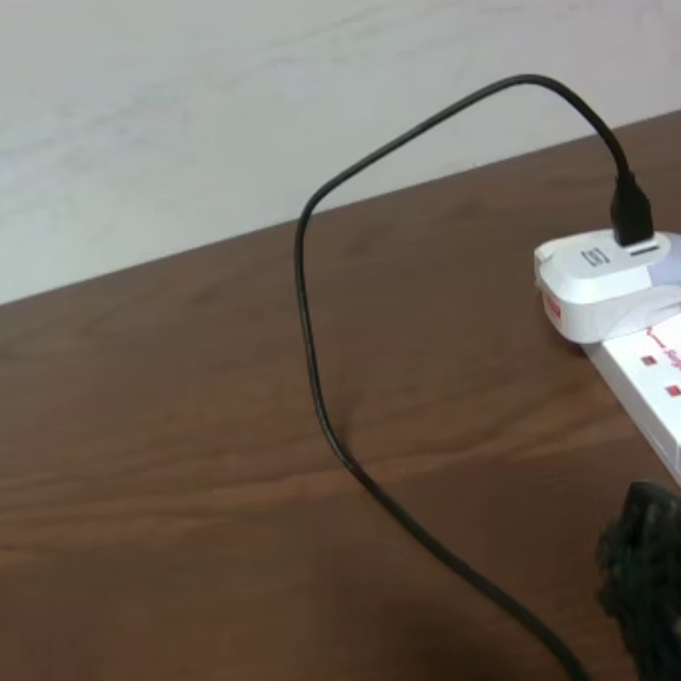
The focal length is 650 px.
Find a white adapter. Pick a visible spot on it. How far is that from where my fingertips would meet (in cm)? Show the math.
Where the fingertips would meet: pixel (269, 555), depth ≈ 9.5 cm
White adapter: pixel (613, 288), depth ≈ 30.1 cm
Ahead = object depth - fingertip depth = 30.1 - 9.5 = 20.6 cm
Right of the fingertips ≈ 15.9 cm
Down from the fingertips ≈ -4.7 cm
Straight-line distance = sqrt(ahead^2 + right^2 + down^2) = sqrt(20.6^2 + 15.9^2 + (-4.7)^2) = 26.4 cm
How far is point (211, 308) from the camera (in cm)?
52.0
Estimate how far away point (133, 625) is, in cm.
29.3
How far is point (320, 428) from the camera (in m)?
0.362
